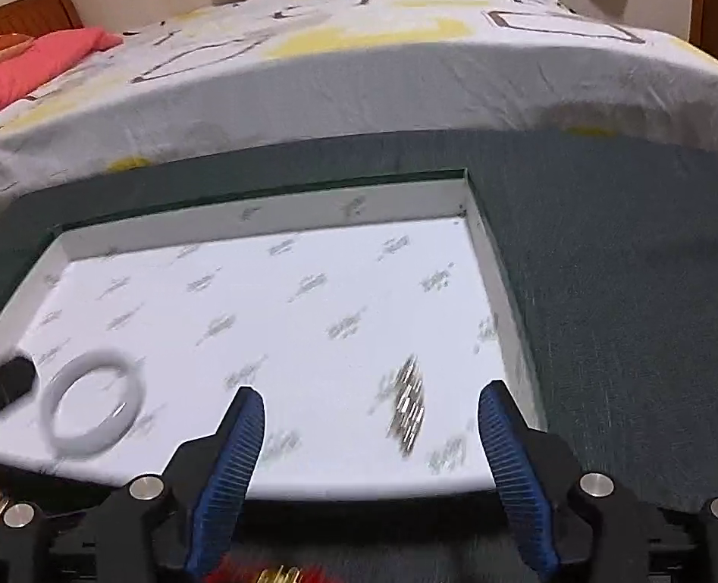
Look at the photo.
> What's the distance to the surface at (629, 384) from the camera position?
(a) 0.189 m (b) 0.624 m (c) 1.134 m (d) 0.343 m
a
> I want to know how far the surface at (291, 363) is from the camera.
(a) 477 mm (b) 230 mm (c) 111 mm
b
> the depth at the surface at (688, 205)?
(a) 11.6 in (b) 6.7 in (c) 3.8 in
a
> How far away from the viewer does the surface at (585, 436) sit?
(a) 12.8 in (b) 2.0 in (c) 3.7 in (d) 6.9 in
d
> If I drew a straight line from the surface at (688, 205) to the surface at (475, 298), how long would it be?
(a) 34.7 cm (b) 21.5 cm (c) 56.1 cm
b
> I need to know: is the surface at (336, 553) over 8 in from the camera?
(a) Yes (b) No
b
